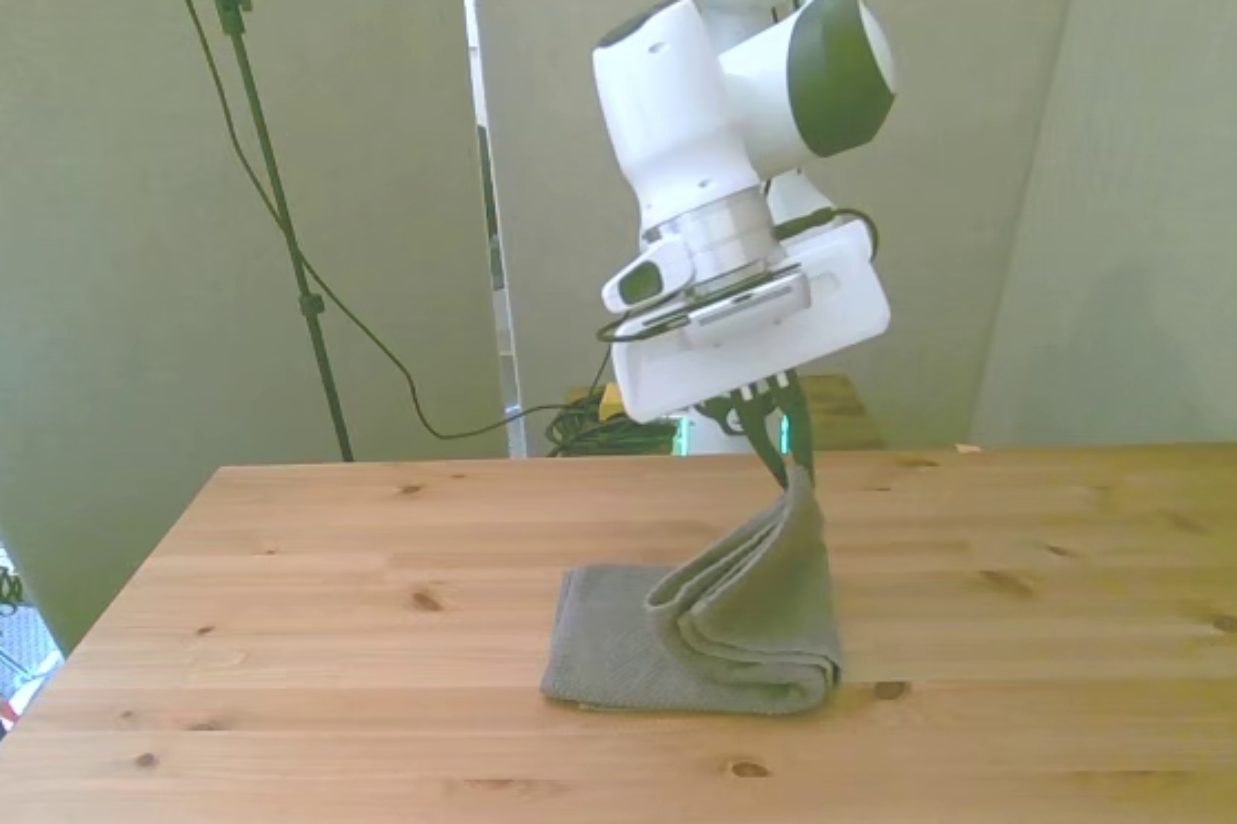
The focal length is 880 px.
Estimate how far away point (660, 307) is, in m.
0.608
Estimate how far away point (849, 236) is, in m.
0.601
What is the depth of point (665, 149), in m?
0.567
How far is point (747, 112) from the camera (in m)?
0.612
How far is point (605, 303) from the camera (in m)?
0.607
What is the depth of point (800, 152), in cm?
62.5
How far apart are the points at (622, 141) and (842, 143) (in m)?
0.157
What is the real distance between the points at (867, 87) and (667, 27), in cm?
14.0
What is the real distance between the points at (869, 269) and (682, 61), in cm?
18.4
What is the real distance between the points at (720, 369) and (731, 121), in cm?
16.2
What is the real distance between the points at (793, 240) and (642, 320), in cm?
12.0
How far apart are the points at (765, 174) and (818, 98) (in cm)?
7.2
